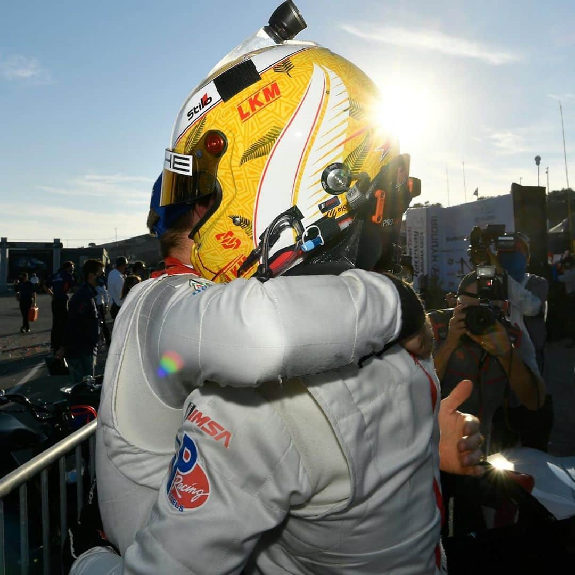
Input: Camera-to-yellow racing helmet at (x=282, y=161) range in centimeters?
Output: 117.8
